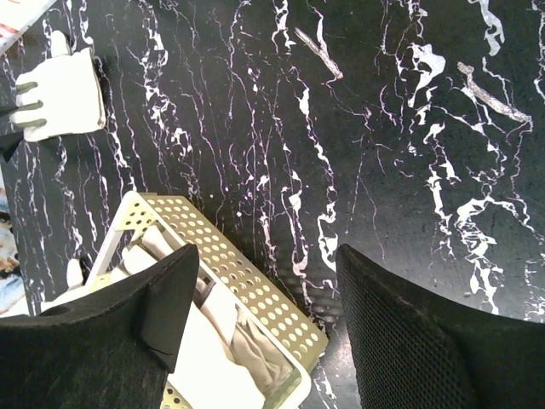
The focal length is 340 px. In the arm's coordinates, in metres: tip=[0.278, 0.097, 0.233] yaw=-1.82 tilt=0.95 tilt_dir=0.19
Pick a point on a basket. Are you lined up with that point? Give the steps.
Basket: pixel (294, 334)
Going straight down, the gripper lands at: (381, 220)
Gap right in the picture ≈ -0.074 m
Gap up in the picture ≈ -0.116 m
Picture right, in the arm's axes = (cos(yaw), sin(yaw)) = (cos(-1.82), sin(-1.82)) = (-0.247, -0.969)
Picture up, in the arm's axes = (-sin(yaw), cos(yaw)) = (0.969, -0.247)
Move = gap right × picture right + gap up × picture up = -0.074 × (-0.247, -0.969) + (-0.116) × (0.969, -0.247) = (-0.094, 0.100) m
Target = tip + move = (0.278, 0.097) + (-0.094, 0.100) = (0.184, 0.197) m
Distance to move = √((-0.094)² + 0.100²) = 0.137 m
Lined up (within 0.02 m)? 0.137 ≥ 0.02, so no
